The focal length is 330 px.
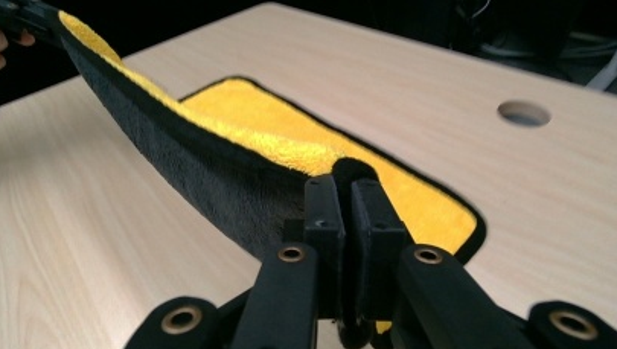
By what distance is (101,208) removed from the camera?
31.1 centimetres

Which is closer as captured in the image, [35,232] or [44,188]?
[35,232]

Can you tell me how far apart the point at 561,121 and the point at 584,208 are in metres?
0.117

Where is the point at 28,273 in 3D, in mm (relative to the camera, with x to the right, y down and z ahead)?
(-229, 81, 267)

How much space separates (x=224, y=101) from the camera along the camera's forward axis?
0.421 metres

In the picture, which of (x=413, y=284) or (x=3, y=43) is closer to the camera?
(x=413, y=284)

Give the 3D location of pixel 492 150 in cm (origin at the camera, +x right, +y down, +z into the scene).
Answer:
(17.6, -2.3, 31.5)

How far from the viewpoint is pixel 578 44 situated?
174.4cm

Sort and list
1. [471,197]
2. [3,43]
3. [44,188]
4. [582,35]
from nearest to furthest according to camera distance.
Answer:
[471,197] → [3,43] → [44,188] → [582,35]

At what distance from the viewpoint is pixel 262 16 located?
633 mm

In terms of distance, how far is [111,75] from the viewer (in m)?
0.229

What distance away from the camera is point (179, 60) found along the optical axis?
53.1 cm

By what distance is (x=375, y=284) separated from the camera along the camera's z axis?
0.074 meters

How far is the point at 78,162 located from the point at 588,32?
236.3 cm

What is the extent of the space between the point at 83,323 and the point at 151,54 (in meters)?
0.467

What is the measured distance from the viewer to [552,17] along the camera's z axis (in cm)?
139.8

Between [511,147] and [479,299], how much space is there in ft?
1.020

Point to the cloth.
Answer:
(236, 147)
